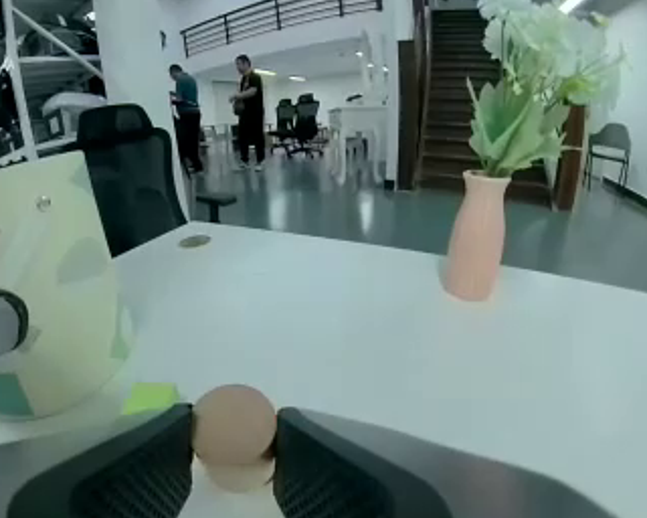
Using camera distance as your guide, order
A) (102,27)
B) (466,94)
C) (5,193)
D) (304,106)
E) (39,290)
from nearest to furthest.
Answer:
(5,193) → (39,290) → (102,27) → (466,94) → (304,106)

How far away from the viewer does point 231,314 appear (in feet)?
0.989

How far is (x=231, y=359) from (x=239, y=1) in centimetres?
731.2

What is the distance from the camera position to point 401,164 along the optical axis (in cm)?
266.8

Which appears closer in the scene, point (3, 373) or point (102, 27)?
point (3, 373)

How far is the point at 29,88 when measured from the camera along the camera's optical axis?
3.502 feet

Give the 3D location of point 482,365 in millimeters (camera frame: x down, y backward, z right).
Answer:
(85, -245, 133)

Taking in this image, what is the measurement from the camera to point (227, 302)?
323 millimetres

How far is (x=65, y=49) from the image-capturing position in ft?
3.020

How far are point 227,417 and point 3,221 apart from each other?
6.74 inches

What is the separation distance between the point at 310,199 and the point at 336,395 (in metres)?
2.629

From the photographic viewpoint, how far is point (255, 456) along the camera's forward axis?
0.094 metres

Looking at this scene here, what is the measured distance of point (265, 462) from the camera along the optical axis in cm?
9.7

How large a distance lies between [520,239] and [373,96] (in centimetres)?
202.5

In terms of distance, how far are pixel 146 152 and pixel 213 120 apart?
14.594 feet

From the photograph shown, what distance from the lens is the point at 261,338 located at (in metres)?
0.270

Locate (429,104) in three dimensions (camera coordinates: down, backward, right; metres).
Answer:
(-1.672, -3.235, 1.225)

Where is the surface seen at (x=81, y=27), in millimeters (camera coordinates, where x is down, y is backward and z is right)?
(-1178, -978, -1103)

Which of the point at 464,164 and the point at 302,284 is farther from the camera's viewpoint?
the point at 464,164

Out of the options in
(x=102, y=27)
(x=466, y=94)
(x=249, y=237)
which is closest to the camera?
(x=249, y=237)

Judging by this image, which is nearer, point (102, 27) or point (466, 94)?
point (102, 27)

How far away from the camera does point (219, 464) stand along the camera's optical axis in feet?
0.294

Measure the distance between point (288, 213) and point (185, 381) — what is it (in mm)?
2268
